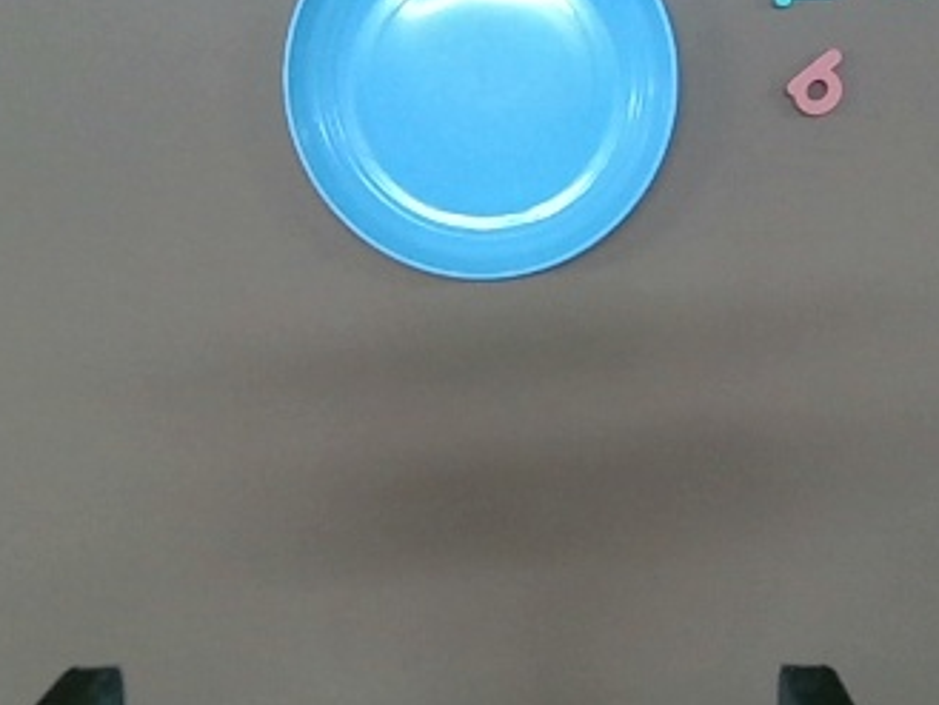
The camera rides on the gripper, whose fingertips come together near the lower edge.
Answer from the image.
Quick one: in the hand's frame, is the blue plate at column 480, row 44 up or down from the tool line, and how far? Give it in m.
0.143 m up
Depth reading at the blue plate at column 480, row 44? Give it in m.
0.569 m
